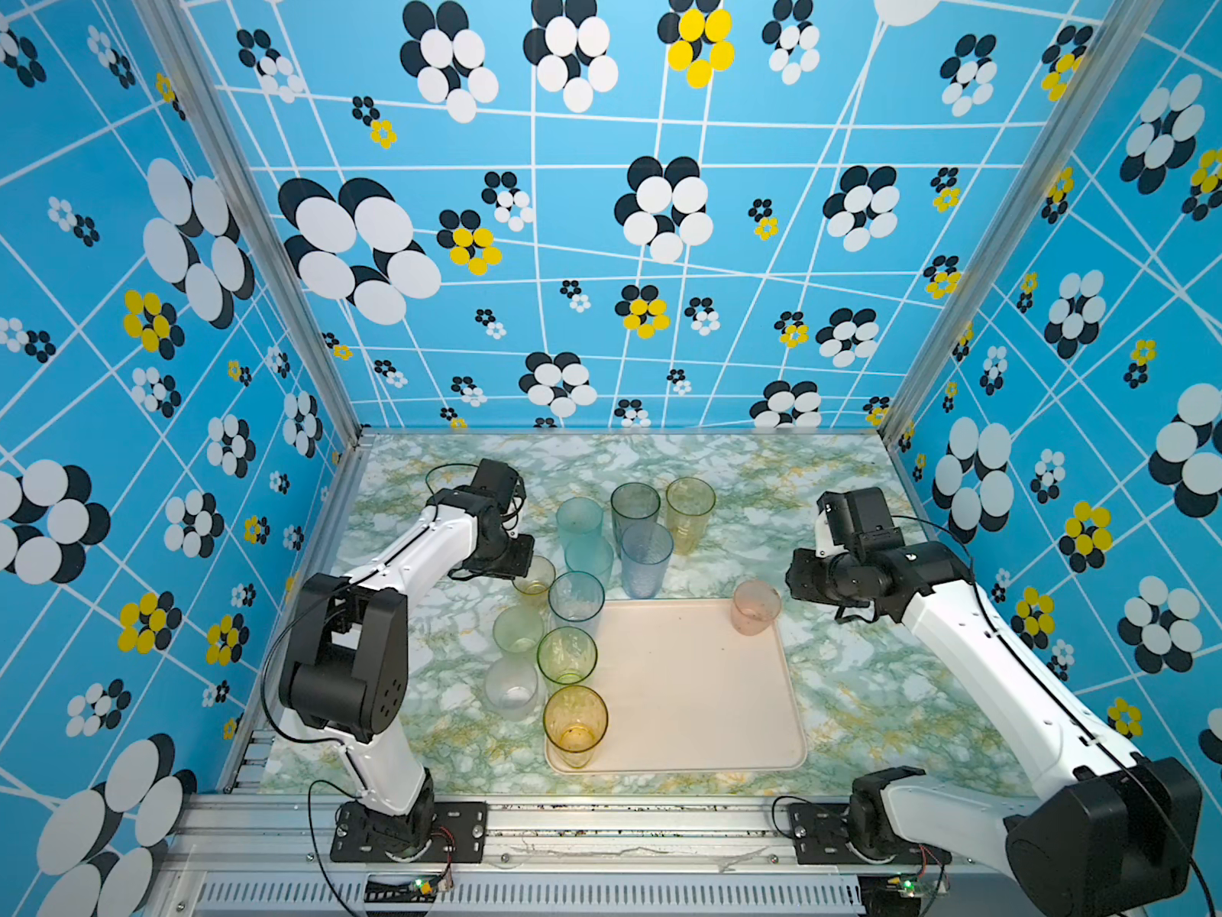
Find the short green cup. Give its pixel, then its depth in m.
(517, 629), 0.955 m
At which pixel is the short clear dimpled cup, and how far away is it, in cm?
(512, 689), 87.4 cm
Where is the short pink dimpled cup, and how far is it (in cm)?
(754, 607), 94.4 cm
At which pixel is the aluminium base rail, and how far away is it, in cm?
(544, 857), 73.9 cm
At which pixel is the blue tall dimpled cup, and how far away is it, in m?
(645, 552), 0.955 m
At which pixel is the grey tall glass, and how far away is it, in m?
(628, 503), 0.962 m
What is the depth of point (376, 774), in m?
0.567
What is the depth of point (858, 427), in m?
1.245
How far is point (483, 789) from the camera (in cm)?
79.1
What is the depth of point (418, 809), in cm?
66.4
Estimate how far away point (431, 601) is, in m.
0.980
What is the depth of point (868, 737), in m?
0.833
